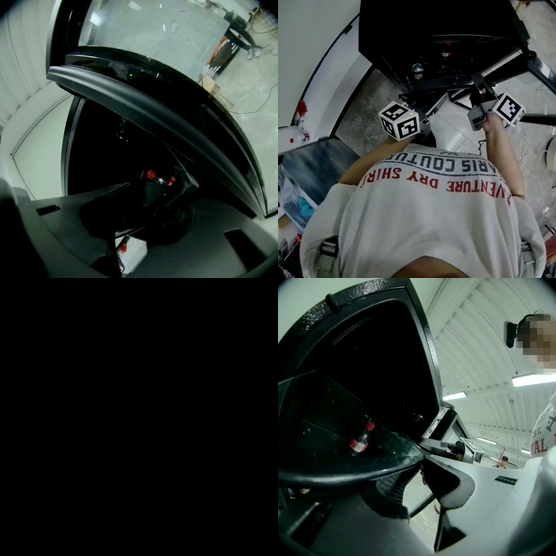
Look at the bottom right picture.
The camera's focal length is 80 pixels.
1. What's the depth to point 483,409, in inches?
96.7 in
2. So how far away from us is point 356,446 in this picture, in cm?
19.4 cm
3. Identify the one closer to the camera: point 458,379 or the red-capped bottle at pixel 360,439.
The red-capped bottle at pixel 360,439
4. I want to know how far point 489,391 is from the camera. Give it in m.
1.726 m
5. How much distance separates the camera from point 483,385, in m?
1.832 m
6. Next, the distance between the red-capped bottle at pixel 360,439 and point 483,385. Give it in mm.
2754 mm
